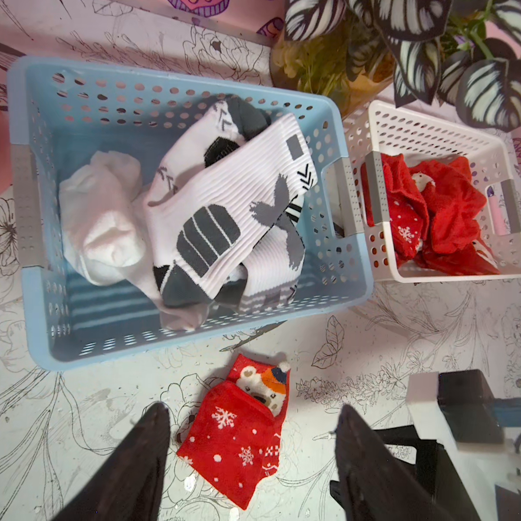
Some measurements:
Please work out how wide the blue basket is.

around 0.293 metres

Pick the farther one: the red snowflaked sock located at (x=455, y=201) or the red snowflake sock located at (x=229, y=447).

the red snowflaked sock

